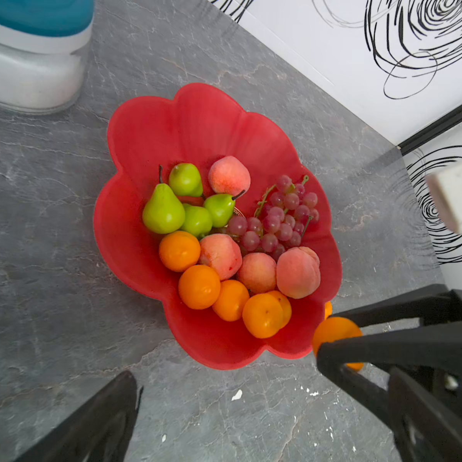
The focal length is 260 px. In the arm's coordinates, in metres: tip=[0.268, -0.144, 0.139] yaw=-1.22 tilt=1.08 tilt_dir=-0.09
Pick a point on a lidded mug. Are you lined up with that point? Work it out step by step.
Lidded mug: pixel (8, 60)
Where the gripper would land, going straight down: (144, 379)
Offset right in the picture ≈ -0.126 m
Offset up in the picture ≈ 0.165 m
Picture right, in the arm's axes = (cos(yaw), sin(yaw)) = (cos(-1.22), sin(-1.22)) = (0.344, -0.939)
Picture up, in the arm's axes = (-sin(yaw), cos(yaw)) = (0.939, 0.344)
Move = offset right · picture right + offset up · picture up = -0.126 · (0.344, -0.939) + 0.165 · (0.939, 0.344) = (0.112, 0.175) m
New position = tip + move = (0.268, -0.144) + (0.112, 0.175) = (0.380, 0.031) m
Distance to move = √(0.112² + 0.175²) = 0.208 m
Lined up (within 0.02 m)? 0.208 ≥ 0.02, so no
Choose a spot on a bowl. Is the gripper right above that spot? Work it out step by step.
Bowl: pixel (200, 119)
Where the gripper would land, going straight down: (144, 379)
Offset right in the picture ≈ 0.004 m
Offset up in the picture ≈ 0.219 m
Picture right, in the arm's axes = (cos(yaw), sin(yaw)) = (cos(-1.22), sin(-1.22)) = (0.344, -0.939)
Picture up, in the arm's axes = (-sin(yaw), cos(yaw)) = (0.939, 0.344)
Move = offset right · picture right + offset up · picture up = 0.004 · (0.344, -0.939) + 0.219 · (0.939, 0.344) = (0.207, 0.072) m
New position = tip + move = (0.268, -0.144) + (0.207, 0.072) = (0.475, -0.072) m
Distance to move = √(0.207² + 0.072²) = 0.219 m
Lined up (within 0.02 m)? 0.219 ≥ 0.02, so no
